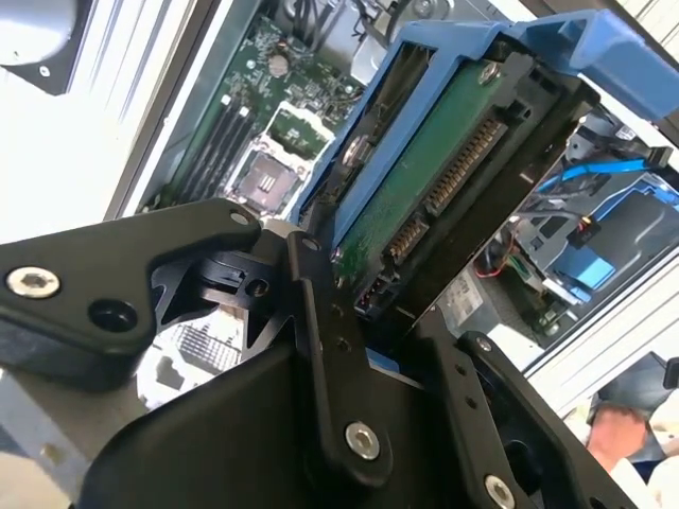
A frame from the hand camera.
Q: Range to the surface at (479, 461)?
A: 7.4 cm
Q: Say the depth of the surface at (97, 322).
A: 6.7 cm
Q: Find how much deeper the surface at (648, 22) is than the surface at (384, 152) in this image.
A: 29.0 cm
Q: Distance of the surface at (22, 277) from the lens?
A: 6.4 cm
